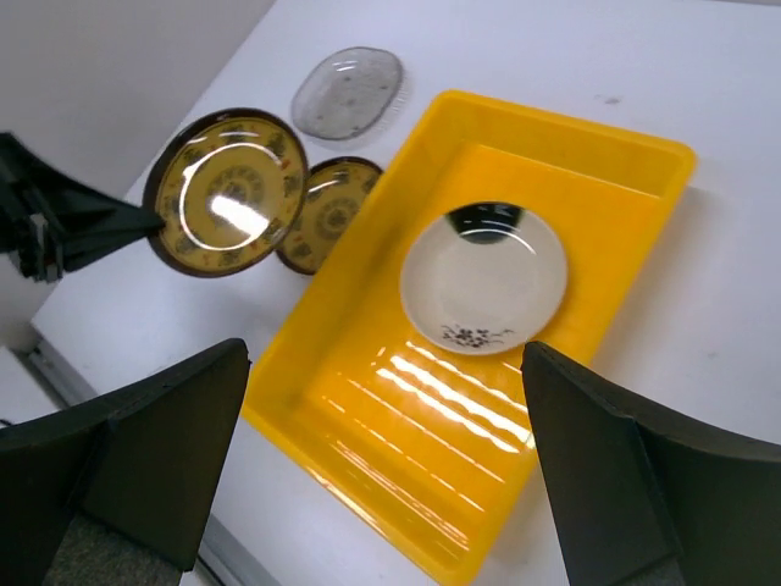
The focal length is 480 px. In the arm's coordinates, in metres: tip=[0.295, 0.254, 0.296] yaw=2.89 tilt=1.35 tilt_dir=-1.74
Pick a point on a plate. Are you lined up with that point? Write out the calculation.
Plate: at (483, 271)
Spot straight below the gripper: (518, 458)
Error right in the picture ≈ -0.014 m
Error up in the picture ≈ 0.165 m
Picture right, in the arm's axes = (cos(yaw), sin(yaw)) = (cos(2.89), sin(2.89)) = (-0.969, 0.249)
Picture up, in the arm's axes = (-sin(yaw), cos(yaw)) = (-0.249, -0.969)
Move = error right · picture right + error up · picture up = -0.014 · (-0.969, 0.249) + 0.165 · (-0.249, -0.969) = (-0.028, -0.163) m
Goal = tip + move = (0.295, 0.254) + (-0.028, -0.163) = (0.267, 0.091) m
Distance to move = √((-0.028)² + (-0.163)²) = 0.165 m
Lined up (within 0.02 m)? 0.165 ≥ 0.02, so no
